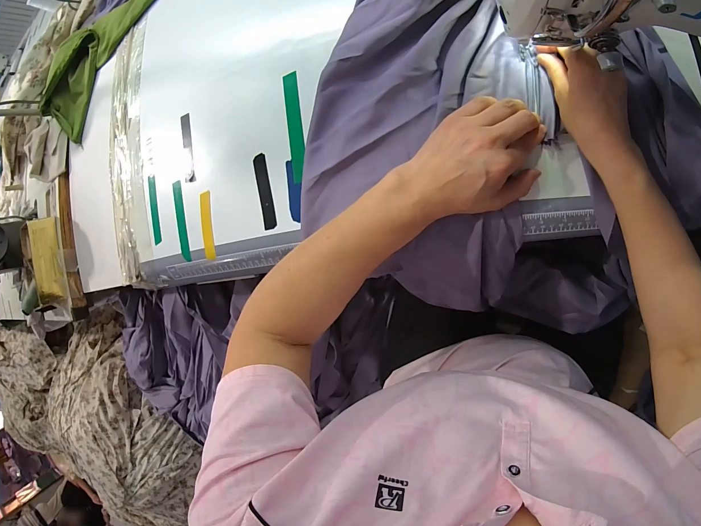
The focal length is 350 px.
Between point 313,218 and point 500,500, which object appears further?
point 313,218

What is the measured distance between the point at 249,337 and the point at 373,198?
16.8 cm

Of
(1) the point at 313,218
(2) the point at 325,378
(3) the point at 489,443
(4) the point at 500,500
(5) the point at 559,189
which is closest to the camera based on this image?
(4) the point at 500,500

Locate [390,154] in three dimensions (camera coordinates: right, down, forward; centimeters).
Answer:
(3.6, -10.6, 33.1)

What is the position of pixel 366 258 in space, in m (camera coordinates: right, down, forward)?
(0.014, -0.004, 0.317)

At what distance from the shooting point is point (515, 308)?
0.502 meters

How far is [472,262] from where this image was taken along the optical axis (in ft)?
1.111

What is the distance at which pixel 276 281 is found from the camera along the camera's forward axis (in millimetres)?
322

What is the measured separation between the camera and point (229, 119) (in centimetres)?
39.2

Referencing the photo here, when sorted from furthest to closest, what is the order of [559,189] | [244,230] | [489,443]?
[244,230]
[559,189]
[489,443]

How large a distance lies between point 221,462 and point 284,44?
41.5 cm

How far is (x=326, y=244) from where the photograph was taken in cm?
31.1

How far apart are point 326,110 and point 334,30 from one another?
10.4cm

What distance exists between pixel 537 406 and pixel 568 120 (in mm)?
252

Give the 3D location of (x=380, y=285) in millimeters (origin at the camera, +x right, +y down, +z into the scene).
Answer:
(49, 37, 577)

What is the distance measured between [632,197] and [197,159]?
18.89 inches

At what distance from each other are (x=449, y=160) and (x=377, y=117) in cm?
8.9

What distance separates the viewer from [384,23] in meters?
0.282

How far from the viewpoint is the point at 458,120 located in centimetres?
26.9

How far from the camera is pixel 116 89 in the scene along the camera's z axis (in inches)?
18.01

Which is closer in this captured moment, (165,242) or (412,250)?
(412,250)

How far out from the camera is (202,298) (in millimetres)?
584

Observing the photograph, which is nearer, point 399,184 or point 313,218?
point 399,184
